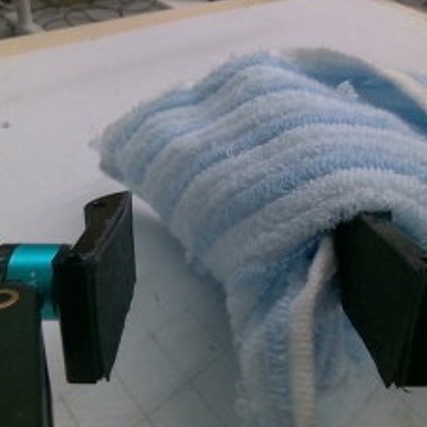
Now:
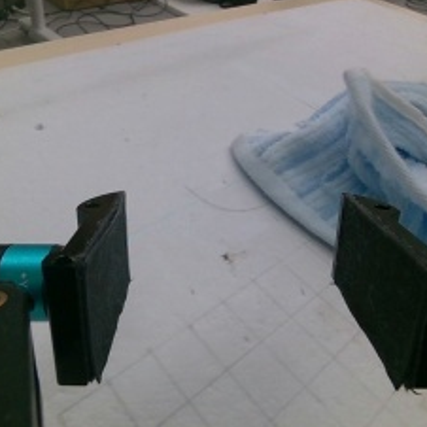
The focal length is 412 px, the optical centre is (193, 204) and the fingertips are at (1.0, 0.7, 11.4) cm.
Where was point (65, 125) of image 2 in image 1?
[32, 123]
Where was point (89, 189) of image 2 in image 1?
[54, 191]
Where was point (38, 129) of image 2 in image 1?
[3, 127]
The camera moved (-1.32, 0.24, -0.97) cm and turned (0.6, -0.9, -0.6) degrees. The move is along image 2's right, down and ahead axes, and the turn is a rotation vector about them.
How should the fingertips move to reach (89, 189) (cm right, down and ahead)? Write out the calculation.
Match in image 1: (54, 191)
Lens distortion: small
With the camera's turn undone = (54, 191) rotated by (-0.6, 0.9, 0.6) degrees = (61, 194)
Parallax in x = 61 - 89 = -28 px
Pixels from centre = 61 - 193 = -132 px
Depth = (focal length * move right - pixels from centre * move ahead) / parallax = (412 * (-1.32) - (-132) * (-0.97)) / (-28) = (-543.84 - 128.04) / (-28) = -671.88 / (-28) = 24.0 cm
Right of the camera = (x - centre x) * depth / focal length = (89 - 193) * 24.0 / 412 = -6.1 cm
Down from the camera = (y - centre y) * depth / focal length = (189 - 204) * 24.0 / 412 = -0.9 cm
Offset = (right, down, depth) - fingertips = (-6.1, -0.9, 24.0) - (1.0, 0.7, 11.4) = (-7.1, -1.6, 12.6) cm
Would closing now pinch that exact spot? no
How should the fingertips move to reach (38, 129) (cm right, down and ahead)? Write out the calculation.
Match in image 1: (3, 127)
Lens distortion: small
With the camera's turn undone = (3, 127) rotated by (-0.6, 0.9, 0.6) degrees = (12, 130)
Parallax in x = 12 - 38 = -26 px
Pixels from centre = 12 - 193 = -181 px
Depth = (focal length * move right - pixels from centre * move ahead) / parallax = (412 * (-1.32) - (-181) * (-0.97)) / (-26) = (-543.84 - 175.57) / (-26) = -719.41 / (-26) = 27.7 cm
Right of the camera = (x - centre x) * depth / focal length = (38 - 193) * 27.7 / 412 = -10.4 cm
Down from the camera = (y - centre y) * depth / focal length = (129 - 204) * 27.7 / 412 = -5.0 cm
Offset = (right, down, depth) - fingertips = (-10.4, -5.0, 27.7) - (1.0, 0.7, 11.4) = (-11.4, -5.7, 16.3) cm
Would closing now pinch that exact spot? no
